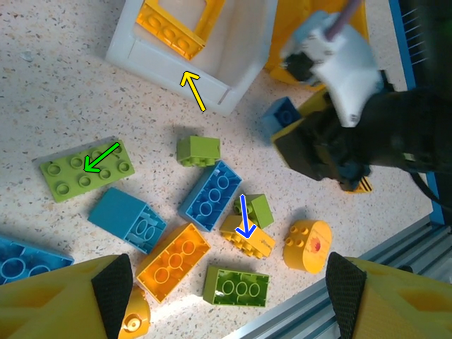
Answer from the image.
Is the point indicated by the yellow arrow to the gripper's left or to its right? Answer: left
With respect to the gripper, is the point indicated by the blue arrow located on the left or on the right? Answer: right
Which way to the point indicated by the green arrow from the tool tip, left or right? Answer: left
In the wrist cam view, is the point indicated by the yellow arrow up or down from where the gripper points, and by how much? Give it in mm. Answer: up by 38 millimetres
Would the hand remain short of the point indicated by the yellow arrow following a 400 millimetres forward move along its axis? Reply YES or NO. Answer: NO
